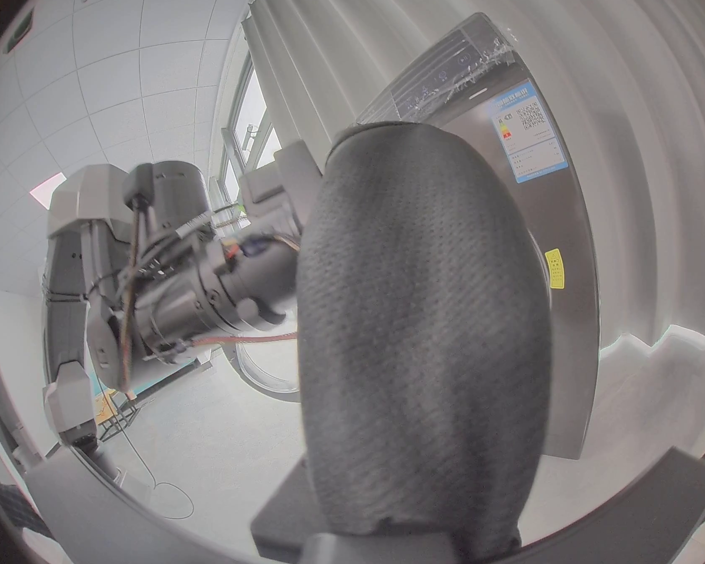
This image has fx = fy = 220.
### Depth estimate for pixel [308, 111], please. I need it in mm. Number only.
964

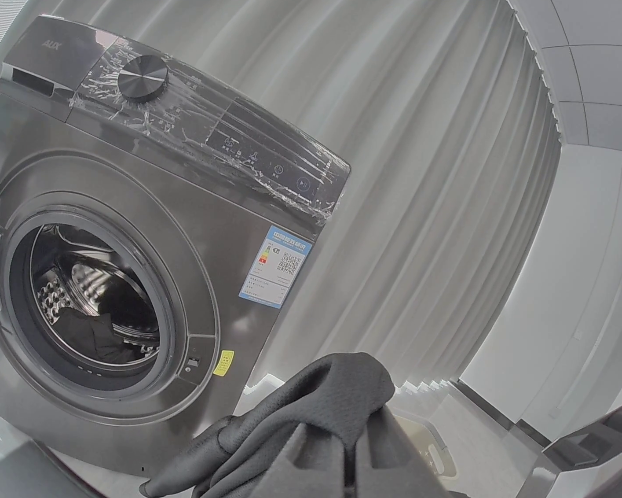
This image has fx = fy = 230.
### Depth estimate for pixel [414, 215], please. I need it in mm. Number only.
924

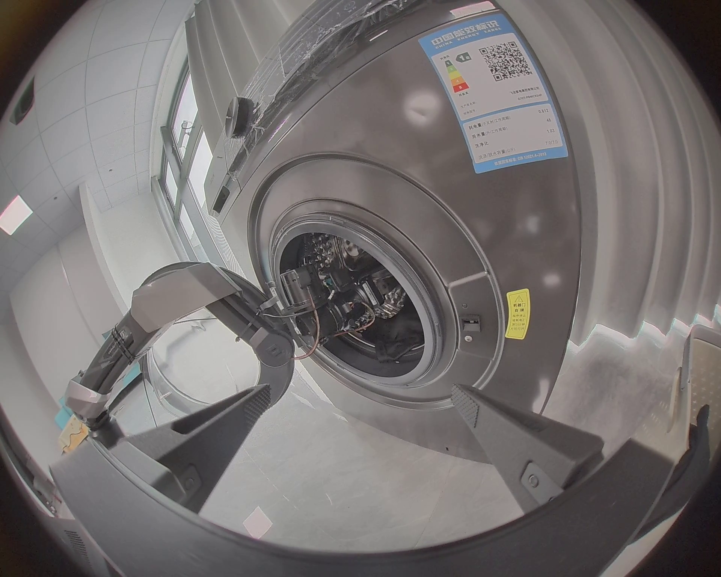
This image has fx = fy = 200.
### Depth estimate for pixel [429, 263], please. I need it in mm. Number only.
178

